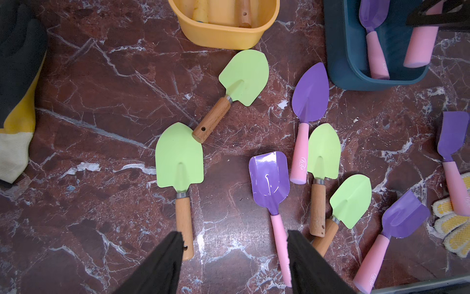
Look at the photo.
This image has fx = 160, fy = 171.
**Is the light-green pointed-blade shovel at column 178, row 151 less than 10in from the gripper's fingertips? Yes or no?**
Yes

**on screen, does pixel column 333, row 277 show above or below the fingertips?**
In the photo, pixel column 333, row 277 is below the fingertips.

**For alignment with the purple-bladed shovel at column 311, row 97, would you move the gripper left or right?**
right

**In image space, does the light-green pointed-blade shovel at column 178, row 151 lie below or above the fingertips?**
In the picture, the light-green pointed-blade shovel at column 178, row 151 is above the fingertips.

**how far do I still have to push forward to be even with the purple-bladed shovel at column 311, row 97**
I'd say 26cm.

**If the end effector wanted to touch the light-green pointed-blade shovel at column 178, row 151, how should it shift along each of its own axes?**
It's 9cm left, 4cm down and 18cm forward in the gripper's frame.

